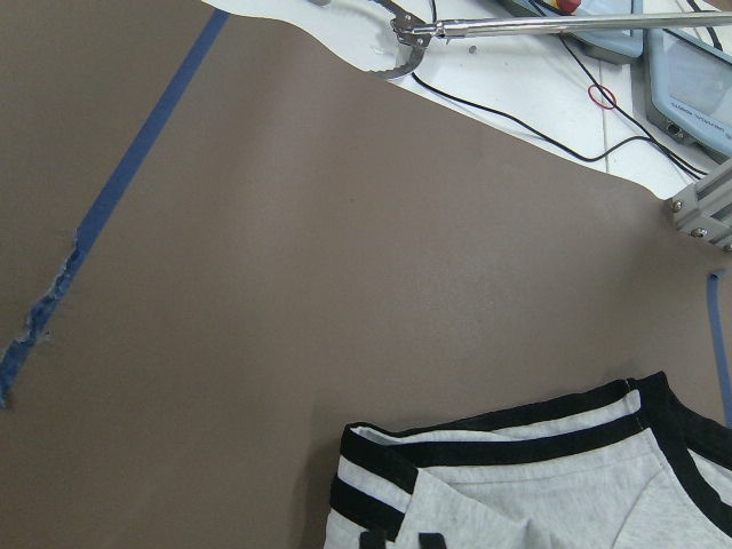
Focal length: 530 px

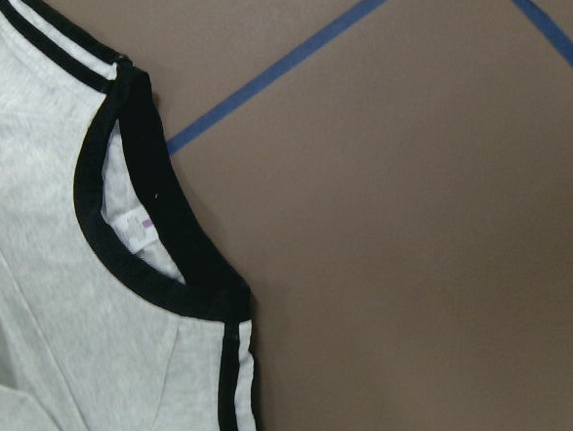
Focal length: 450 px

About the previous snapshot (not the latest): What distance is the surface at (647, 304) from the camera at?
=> 37.0 centimetres
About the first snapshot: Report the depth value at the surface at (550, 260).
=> 35.8 centimetres
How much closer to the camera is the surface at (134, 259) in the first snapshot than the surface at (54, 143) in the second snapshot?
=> 4.9 centimetres
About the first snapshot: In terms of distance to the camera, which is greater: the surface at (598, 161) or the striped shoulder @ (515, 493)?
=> The surface at (598, 161)
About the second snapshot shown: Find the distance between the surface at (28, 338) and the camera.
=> 29.9 centimetres
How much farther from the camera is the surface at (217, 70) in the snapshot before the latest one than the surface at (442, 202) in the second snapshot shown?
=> 7.0 centimetres
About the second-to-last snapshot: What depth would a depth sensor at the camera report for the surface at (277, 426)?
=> 24.8 centimetres
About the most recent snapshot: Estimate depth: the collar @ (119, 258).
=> 29.4 centimetres
